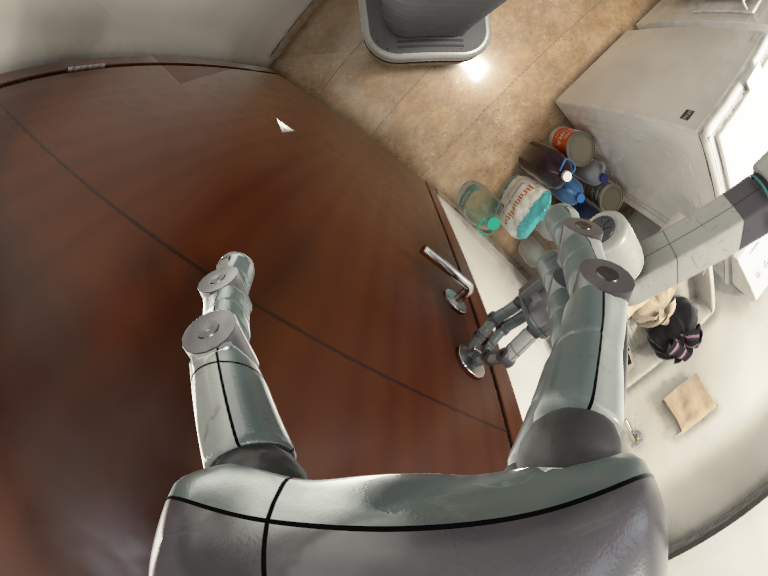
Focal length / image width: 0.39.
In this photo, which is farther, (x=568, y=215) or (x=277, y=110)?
(x=277, y=110)

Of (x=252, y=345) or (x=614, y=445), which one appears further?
(x=252, y=345)

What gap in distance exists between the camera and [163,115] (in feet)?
1.019

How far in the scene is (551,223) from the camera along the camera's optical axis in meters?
0.108

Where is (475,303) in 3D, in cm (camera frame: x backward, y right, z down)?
(-62.4, 19.5, 3.3)

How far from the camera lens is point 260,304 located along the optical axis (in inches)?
9.60

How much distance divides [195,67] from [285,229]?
64.1 cm

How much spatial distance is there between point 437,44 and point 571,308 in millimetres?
1164

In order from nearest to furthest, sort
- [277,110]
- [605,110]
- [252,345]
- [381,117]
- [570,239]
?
1. [570,239]
2. [252,345]
3. [277,110]
4. [605,110]
5. [381,117]

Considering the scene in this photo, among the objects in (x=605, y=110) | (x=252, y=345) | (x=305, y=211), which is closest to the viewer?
(x=252, y=345)

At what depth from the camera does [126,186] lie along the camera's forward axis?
0.203 m

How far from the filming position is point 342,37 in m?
0.986

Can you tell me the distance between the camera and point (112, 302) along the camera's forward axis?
0.475 feet

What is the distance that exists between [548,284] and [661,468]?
4.227 ft

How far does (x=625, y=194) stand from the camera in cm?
117.6

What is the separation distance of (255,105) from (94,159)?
0.503 meters

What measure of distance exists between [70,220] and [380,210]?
0.547 meters

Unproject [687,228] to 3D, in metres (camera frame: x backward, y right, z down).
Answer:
(-0.240, 0.387, -0.076)

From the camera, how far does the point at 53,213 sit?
130 millimetres

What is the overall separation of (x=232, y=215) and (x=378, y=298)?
20.2cm

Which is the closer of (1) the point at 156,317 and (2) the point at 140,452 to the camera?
(2) the point at 140,452

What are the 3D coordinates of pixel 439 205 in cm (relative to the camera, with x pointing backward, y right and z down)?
(-114.5, 21.8, -32.5)

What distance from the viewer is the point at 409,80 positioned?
3.627 ft
